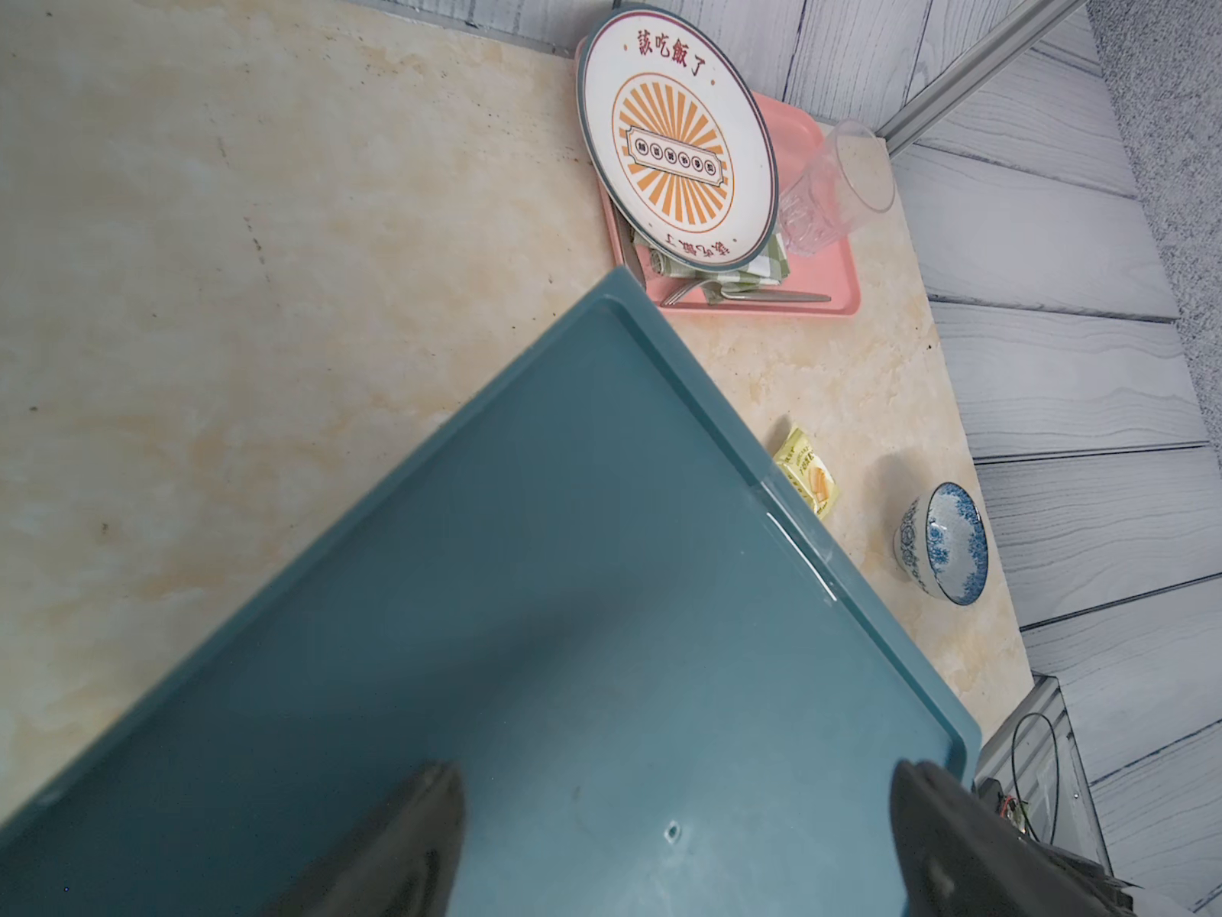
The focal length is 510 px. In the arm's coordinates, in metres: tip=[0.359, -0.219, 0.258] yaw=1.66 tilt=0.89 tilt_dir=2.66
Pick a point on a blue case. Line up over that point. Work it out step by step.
Blue case: at (586, 613)
Spot straight below the gripper: (607, 750)
Gap right in the picture ≈ -0.006 m
Gap up in the picture ≈ 0.027 m
Picture right, in the arm's axes = (cos(yaw), sin(yaw)) = (cos(1.66), sin(1.66)) = (-0.089, 0.996)
Picture up, in the arm's axes = (-sin(yaw), cos(yaw)) = (-0.996, -0.089)
Move = gap right · picture right + gap up · picture up = -0.006 · (-0.089, 0.996) + 0.027 · (-0.996, -0.089) = (-0.026, -0.008) m
Target = tip + move = (0.359, -0.219) + (-0.026, -0.008) = (0.333, -0.227) m
Length of the move = √((-0.026)² + (-0.008)²) = 0.027 m
Lined up before the move (within 0.02 m)? 0.027 ≥ 0.02, so no
